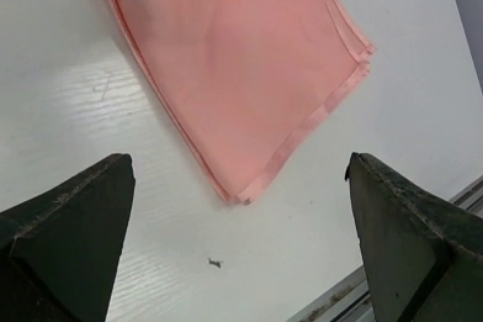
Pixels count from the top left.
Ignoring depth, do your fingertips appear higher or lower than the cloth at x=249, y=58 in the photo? lower
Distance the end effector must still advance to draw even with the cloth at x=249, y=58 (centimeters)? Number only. 21.4
